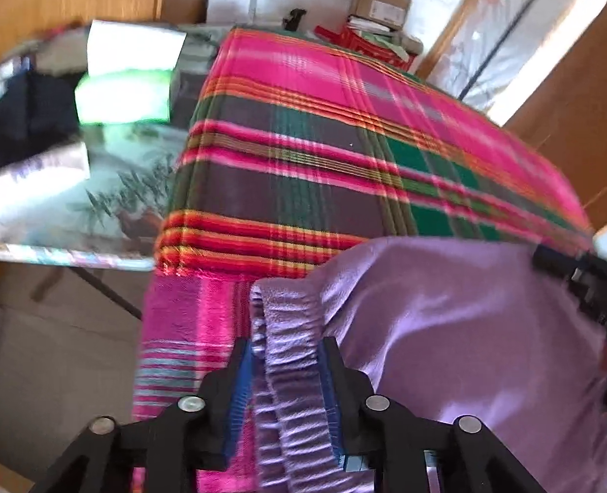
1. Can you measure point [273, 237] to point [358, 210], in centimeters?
6.2 cm
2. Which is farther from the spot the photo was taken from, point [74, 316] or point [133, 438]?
point [74, 316]
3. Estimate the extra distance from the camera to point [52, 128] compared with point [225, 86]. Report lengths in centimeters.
6.2 cm
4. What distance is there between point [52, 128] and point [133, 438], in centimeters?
41.2 cm
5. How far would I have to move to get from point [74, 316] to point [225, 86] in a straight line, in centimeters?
80.0 cm
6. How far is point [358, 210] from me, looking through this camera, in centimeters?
18.7 cm
